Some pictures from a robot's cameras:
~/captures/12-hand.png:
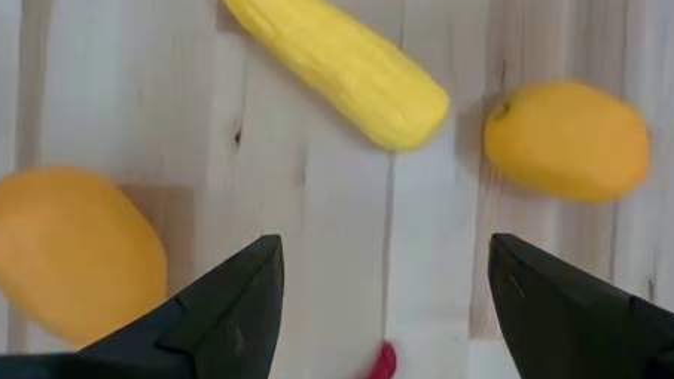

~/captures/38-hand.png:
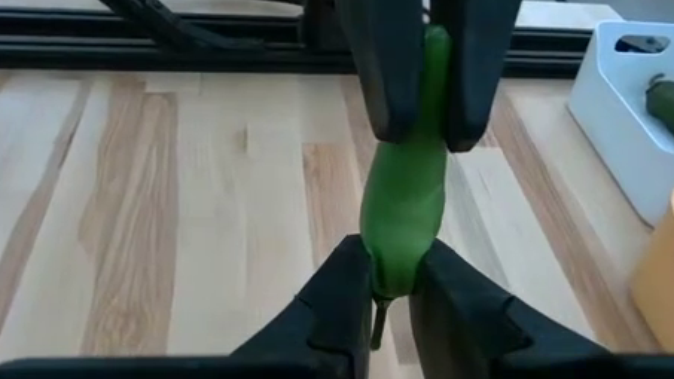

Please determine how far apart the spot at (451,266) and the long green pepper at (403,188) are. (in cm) Approximately 1.7 centimeters
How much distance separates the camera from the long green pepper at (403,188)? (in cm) Approximately 8.9 centimeters
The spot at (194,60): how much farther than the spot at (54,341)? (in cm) Approximately 17.9 centimeters
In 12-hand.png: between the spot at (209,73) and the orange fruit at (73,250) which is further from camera The spot at (209,73)
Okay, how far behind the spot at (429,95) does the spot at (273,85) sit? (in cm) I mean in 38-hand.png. Approximately 37.4 centimeters
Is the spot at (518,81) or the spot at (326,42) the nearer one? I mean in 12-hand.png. The spot at (326,42)
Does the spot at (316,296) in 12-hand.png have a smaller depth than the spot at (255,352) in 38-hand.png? No
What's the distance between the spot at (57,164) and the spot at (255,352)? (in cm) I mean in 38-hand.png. Approximately 36.2 centimeters
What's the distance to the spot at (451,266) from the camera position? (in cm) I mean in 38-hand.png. Approximately 8.7 centimeters
